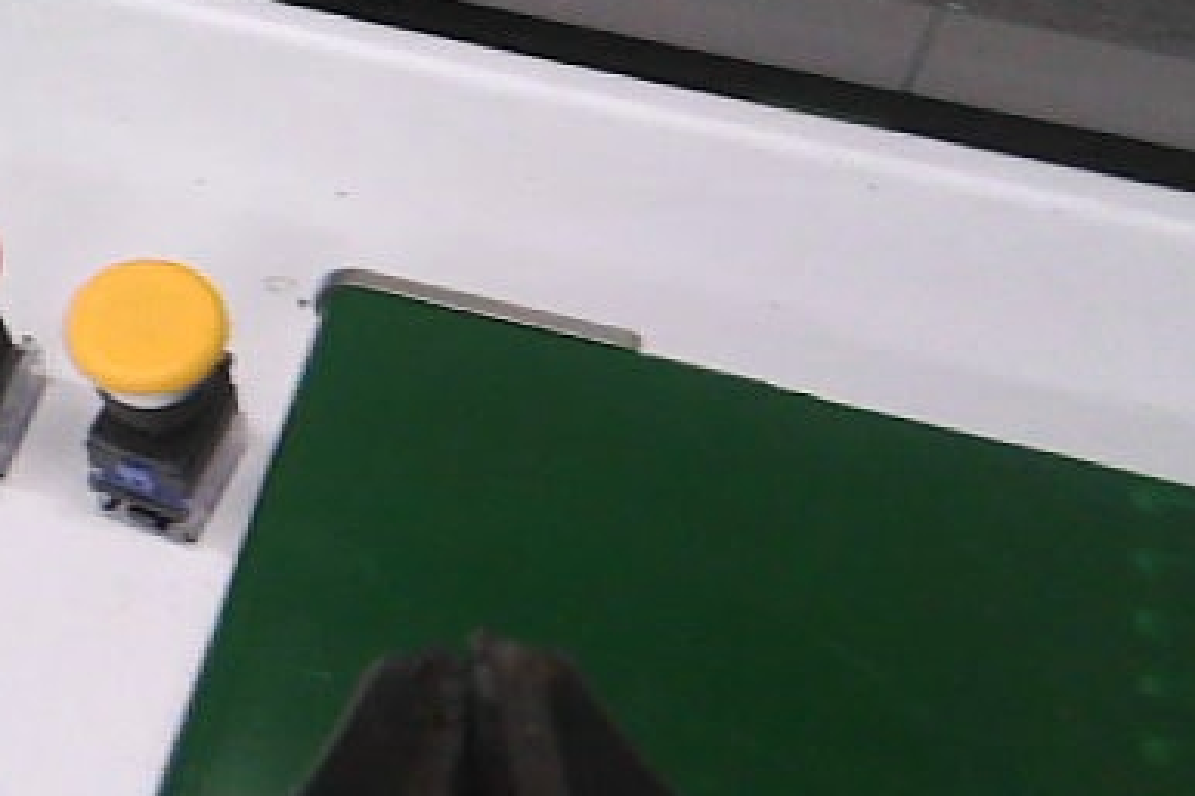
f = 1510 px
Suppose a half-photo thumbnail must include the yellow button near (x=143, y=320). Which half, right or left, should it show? left
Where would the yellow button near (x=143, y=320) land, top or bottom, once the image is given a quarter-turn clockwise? top
